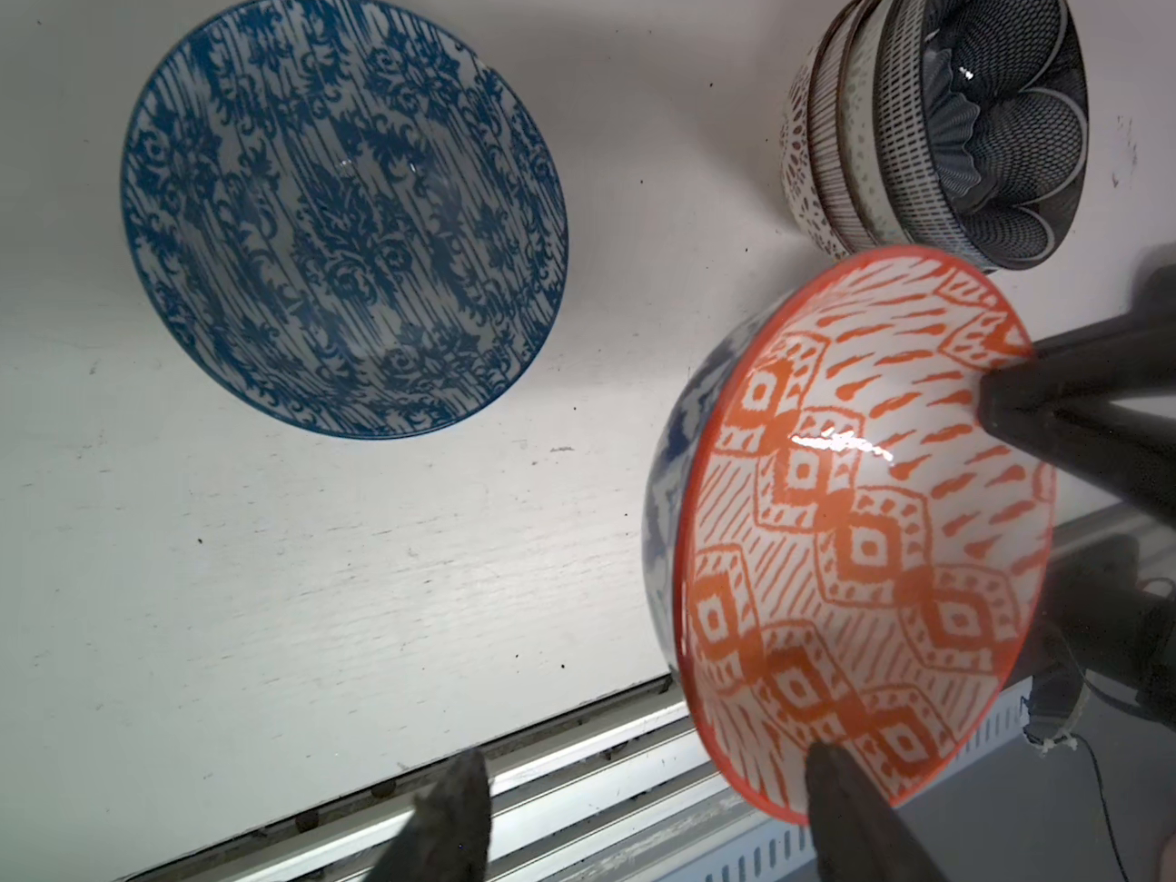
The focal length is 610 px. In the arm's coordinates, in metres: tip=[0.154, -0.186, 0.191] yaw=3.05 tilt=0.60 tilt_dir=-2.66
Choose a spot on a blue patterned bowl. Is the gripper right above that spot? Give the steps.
Blue patterned bowl: at (344, 203)
Spot straight below the gripper: (440, 499)
Gap right in the picture ≈ -0.028 m
Gap up in the picture ≈ 0.105 m
Picture right, in the arm's axes = (cos(yaw), sin(yaw)) = (cos(3.05), sin(3.05)) = (-0.996, 0.091)
Picture up, in the arm's axes = (-sin(yaw), cos(yaw)) = (-0.091, -0.996)
Move = gap right × picture right + gap up × picture up = -0.028 × (-0.996, 0.091) + 0.105 × (-0.091, -0.996) = (0.018, -0.107) m
Target = tip + move = (0.154, -0.186) + (0.018, -0.107) = (0.172, -0.293) m
Distance to move = √(0.018² + (-0.107)²) = 0.109 m
Lined up (within 0.02 m)? 0.109 ≥ 0.02, so no
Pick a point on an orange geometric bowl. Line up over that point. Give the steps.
Orange geometric bowl: at (864, 518)
Spot straight below the gripper: (440, 499)
Gap right in the picture ≈ 0.092 m
Gap up in the picture ≈ 0.013 m (as if seen from straight overhead; perspective puts the point's pixel below the landing spot)
Picture right, in the arm's axes = (cos(yaw), sin(yaw)) = (cos(3.05), sin(3.05)) = (-0.996, 0.091)
Picture up, in the arm's axes = (-sin(yaw), cos(yaw)) = (-0.091, -0.996)
Move = gap right × picture right + gap up × picture up = 0.092 × (-0.996, 0.091) + 0.013 × (-0.091, -0.996) = (-0.093, -0.005) m
Target = tip + move = (0.154, -0.186) + (-0.093, -0.005) = (0.061, -0.191) m
Distance to move = √((-0.093)² + (-0.005)²) = 0.093 m
Lined up before moving (within 0.02 m)? 0.093 ≥ 0.02, so no
